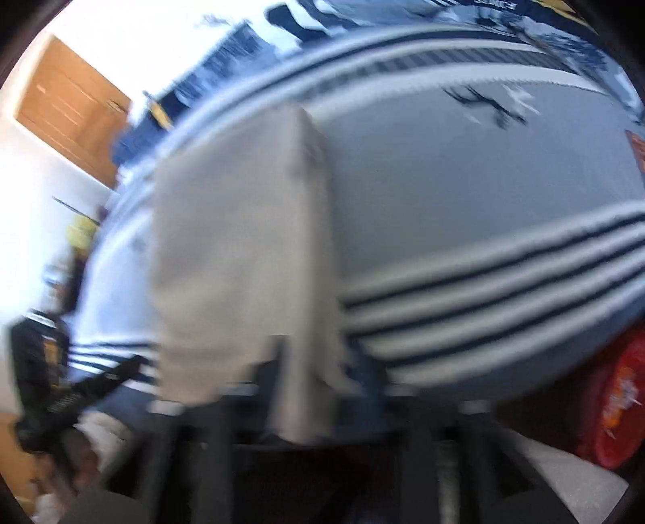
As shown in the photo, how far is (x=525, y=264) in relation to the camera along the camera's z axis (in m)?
0.14

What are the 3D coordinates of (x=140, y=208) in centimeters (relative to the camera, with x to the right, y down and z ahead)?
(-45.3, -17.6, 50.0)

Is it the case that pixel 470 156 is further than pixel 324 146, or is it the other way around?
pixel 324 146

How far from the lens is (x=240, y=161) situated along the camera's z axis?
226 mm

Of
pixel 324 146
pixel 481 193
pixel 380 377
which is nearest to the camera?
pixel 380 377

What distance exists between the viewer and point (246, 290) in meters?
0.20

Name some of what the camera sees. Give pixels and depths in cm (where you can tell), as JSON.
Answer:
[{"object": "garment", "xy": [234, 250], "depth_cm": 21.5}, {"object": "wooden door", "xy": [68, 109]}, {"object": "red bag", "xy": [616, 403]}]

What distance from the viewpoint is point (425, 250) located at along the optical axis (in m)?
0.18

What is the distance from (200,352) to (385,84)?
414 millimetres

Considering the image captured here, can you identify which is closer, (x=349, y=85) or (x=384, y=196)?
(x=384, y=196)

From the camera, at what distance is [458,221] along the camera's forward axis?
173 mm

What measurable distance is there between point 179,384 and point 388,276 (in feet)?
0.75

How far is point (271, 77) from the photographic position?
1.534 ft

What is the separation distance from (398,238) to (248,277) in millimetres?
129

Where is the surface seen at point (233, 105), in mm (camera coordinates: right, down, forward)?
(-206, -423, 478)

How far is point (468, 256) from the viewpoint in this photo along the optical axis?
162 mm

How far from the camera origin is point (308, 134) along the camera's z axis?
233mm

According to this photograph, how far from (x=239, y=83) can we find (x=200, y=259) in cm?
68.7
